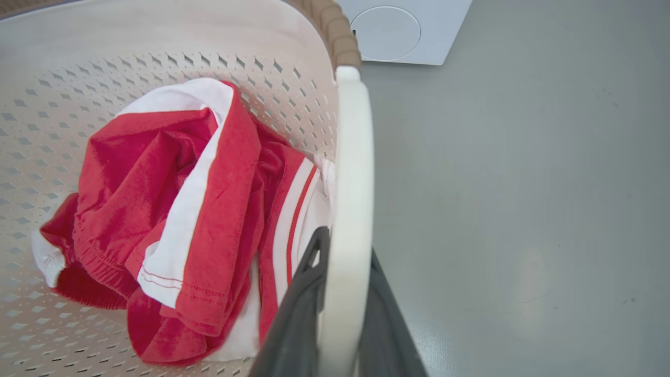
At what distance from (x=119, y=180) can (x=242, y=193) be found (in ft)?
0.30

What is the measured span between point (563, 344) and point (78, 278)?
36.4 centimetres

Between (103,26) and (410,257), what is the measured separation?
0.23 metres

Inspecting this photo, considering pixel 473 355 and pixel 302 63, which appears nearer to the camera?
pixel 302 63

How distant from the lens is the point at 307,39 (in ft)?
0.34

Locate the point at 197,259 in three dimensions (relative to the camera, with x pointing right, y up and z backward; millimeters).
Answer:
(-73, -37, -136)

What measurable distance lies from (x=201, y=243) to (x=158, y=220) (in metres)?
0.06

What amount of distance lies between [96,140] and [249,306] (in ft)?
0.46

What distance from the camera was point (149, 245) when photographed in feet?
0.49

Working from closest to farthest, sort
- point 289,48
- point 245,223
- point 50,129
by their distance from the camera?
point 289,48 → point 245,223 → point 50,129

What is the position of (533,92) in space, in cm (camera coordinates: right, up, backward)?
(16.9, 8.4, -21.2)

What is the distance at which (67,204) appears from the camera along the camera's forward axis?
0.19 metres

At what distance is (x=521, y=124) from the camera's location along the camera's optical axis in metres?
0.20

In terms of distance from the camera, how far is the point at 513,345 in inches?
7.07

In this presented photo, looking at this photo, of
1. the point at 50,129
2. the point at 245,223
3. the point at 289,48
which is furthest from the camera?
the point at 50,129

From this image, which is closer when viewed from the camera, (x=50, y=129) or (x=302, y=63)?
(x=302, y=63)

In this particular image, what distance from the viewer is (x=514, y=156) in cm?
19.7

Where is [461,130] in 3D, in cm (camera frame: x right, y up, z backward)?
(10.2, 4.8, -20.4)

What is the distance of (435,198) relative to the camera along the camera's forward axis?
197 mm

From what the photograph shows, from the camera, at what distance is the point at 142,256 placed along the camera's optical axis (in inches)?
5.93

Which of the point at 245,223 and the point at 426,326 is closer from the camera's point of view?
the point at 245,223

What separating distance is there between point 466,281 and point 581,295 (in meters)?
0.09

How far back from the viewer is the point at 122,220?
161 millimetres
